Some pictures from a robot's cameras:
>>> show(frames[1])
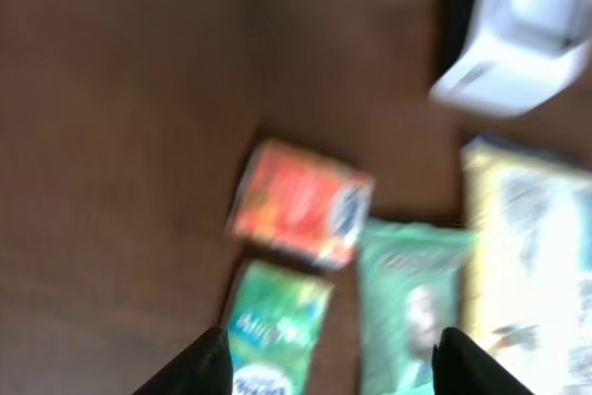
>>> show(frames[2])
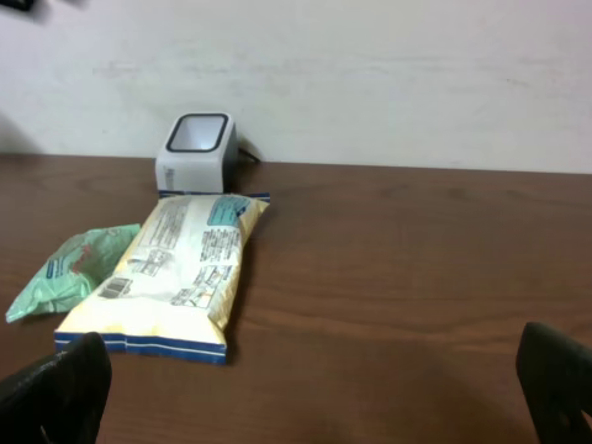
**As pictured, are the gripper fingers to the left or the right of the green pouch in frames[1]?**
Left

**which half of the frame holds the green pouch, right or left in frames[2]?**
Left

